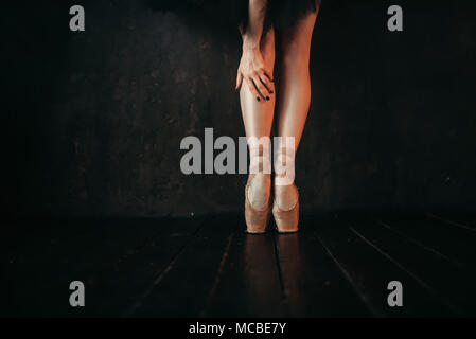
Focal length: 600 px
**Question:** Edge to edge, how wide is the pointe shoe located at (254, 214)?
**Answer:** approximately 0.08 meters

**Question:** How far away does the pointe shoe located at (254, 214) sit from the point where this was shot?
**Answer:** approximately 1.78 meters

